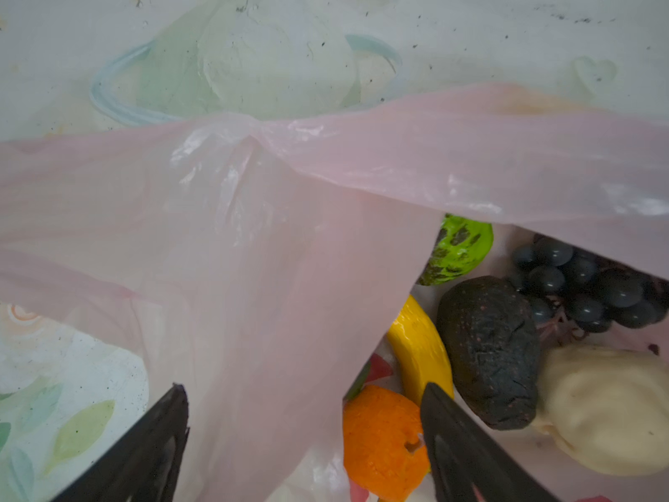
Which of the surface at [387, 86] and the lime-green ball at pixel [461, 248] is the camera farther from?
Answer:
The surface at [387, 86], it's more distant.
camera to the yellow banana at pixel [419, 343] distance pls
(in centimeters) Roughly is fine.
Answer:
Around 19 cm.
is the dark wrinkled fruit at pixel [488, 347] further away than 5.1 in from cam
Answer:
Yes.
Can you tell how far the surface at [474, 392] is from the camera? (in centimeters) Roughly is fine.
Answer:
The surface at [474, 392] sits about 18 cm away.
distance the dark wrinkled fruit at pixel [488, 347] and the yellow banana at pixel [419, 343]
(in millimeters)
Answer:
38 mm or so.
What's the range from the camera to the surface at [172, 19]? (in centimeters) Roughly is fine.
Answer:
It's about 24 cm away.
